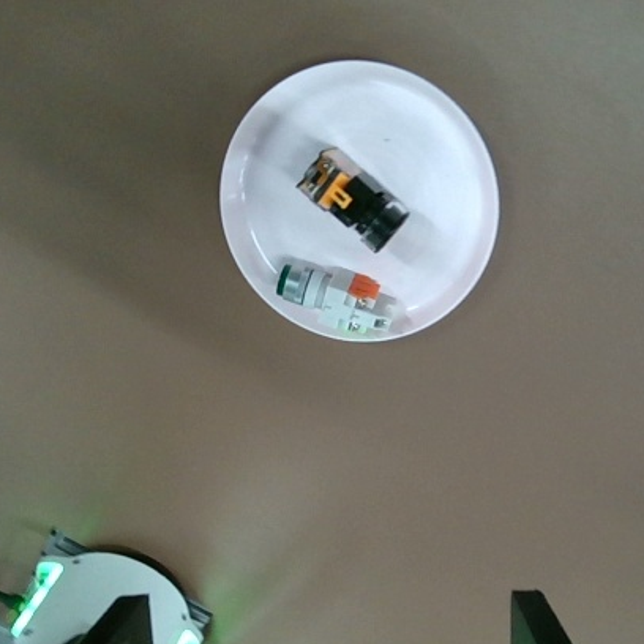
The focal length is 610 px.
Prompt: 0.093 meters wide hole, the white plate located at column 258, row 174 pass or not
[1] No
[2] Yes
Response: [1]

Prompt: Let me know the depth of the greenish cap located at column 333, row 297.
[1] 1.280 meters
[2] 2.243 meters
[3] 0.417 meters
[4] 0.731 meters
Response: [3]

